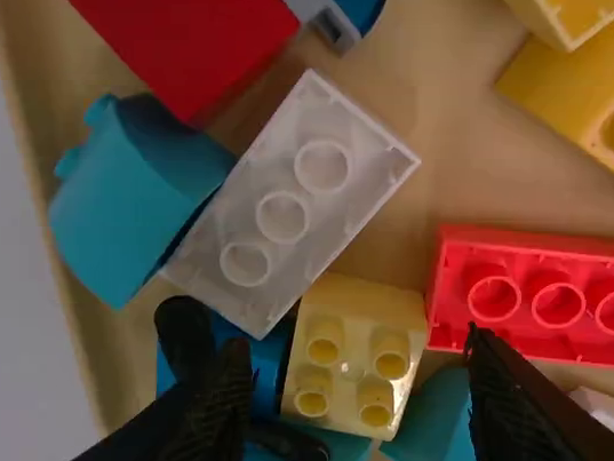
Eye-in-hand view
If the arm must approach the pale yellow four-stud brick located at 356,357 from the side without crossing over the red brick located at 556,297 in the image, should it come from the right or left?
left
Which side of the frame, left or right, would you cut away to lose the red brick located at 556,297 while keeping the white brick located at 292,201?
right
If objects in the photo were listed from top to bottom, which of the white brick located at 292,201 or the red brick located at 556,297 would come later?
the red brick
